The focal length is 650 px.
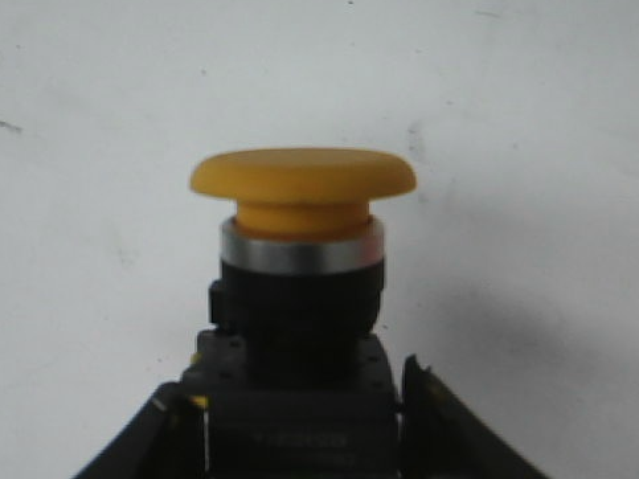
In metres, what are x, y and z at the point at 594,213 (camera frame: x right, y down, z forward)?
(0.107, -0.010, 0.262)

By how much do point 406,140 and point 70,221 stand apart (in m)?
0.15

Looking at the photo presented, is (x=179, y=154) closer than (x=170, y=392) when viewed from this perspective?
No

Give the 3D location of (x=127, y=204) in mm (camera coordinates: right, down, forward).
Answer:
(-85, -16, 285)

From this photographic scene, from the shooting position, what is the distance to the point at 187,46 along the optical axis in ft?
0.91

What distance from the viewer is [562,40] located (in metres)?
0.26

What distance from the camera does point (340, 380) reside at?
113mm

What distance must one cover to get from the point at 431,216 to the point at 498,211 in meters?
0.03

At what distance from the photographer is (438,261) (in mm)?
272

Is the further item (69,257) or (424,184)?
(69,257)

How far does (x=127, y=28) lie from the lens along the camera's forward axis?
0.918 feet

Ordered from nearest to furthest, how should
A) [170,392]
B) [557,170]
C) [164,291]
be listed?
[170,392]
[557,170]
[164,291]

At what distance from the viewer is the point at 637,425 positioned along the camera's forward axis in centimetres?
26.6

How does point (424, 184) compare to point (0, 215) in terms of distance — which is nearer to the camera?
point (424, 184)

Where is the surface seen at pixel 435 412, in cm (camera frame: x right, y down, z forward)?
(1.7, 2.6, 9.7)

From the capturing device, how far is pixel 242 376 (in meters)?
0.11

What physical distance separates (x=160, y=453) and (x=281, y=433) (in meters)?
0.03

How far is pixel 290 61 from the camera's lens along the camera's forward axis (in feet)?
0.89

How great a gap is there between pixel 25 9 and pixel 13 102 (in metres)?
0.04

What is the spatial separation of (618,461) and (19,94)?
11.70 inches

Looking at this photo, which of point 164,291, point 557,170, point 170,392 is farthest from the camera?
point 164,291

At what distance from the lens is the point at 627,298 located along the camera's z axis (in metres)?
0.26

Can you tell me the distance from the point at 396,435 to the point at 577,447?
19.0cm
